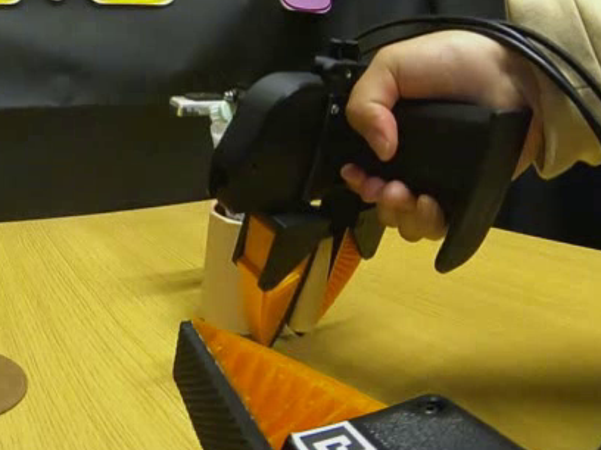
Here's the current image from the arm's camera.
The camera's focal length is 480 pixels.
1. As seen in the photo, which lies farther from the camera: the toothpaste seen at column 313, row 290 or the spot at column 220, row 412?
toothpaste seen at column 313, row 290
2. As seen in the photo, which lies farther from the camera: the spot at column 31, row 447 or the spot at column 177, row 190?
spot at column 177, row 190
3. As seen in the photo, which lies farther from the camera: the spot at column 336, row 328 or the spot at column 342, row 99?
spot at column 336, row 328
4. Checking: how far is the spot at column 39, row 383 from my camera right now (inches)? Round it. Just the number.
10
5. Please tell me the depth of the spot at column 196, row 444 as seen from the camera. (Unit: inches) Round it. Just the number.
9
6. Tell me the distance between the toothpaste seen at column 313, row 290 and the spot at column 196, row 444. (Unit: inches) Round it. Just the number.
5
